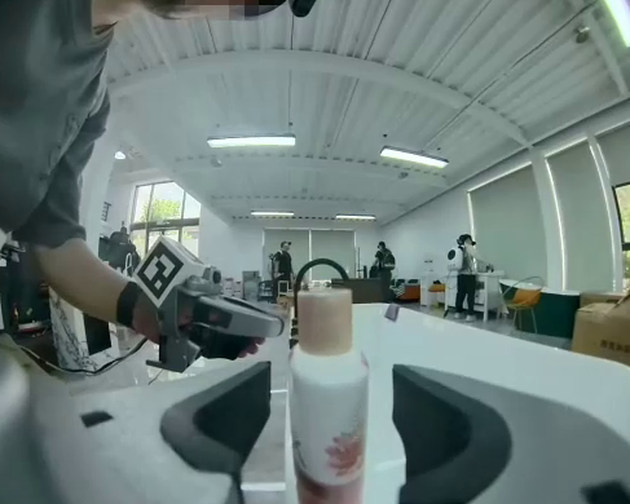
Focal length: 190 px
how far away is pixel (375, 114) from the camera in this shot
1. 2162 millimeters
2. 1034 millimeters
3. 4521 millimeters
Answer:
1.
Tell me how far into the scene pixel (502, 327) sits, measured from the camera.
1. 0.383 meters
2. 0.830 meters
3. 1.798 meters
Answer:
3.
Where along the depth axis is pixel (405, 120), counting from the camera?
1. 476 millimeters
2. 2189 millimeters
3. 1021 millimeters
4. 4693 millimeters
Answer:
2.
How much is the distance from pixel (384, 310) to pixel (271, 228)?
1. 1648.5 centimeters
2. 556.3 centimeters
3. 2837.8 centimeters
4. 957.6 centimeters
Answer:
2.
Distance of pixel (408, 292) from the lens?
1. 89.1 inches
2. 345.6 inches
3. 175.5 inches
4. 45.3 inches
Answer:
3.
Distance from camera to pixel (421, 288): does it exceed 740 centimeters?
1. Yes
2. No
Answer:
2.
